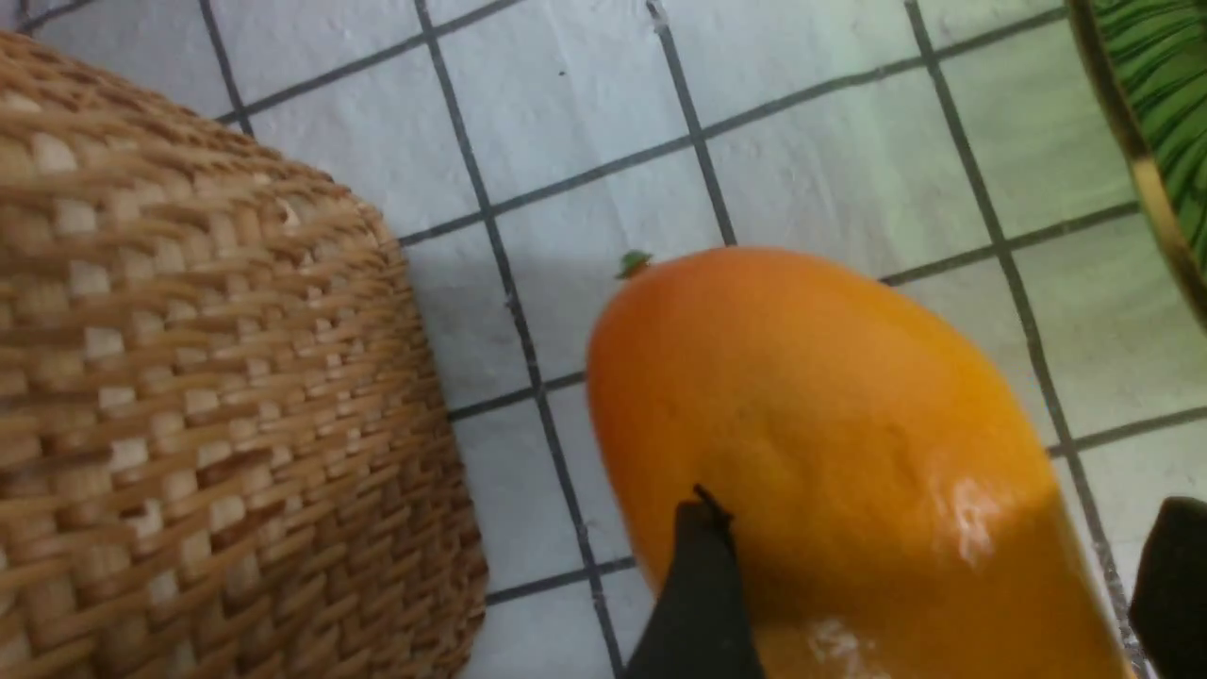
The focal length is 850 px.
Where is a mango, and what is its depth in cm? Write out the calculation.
Location: (830, 453)
Edge pixels: (604, 463), (1049, 463)
Apparent span = 1049 - 604 = 445 px
Actual span ≈ 6.2 cm
Depth = focal length · actual span / apparent span = 850 · 6.2 / 445 = 11.8 cm
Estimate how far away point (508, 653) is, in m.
0.19
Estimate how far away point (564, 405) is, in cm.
19.0
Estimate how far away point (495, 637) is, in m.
0.19
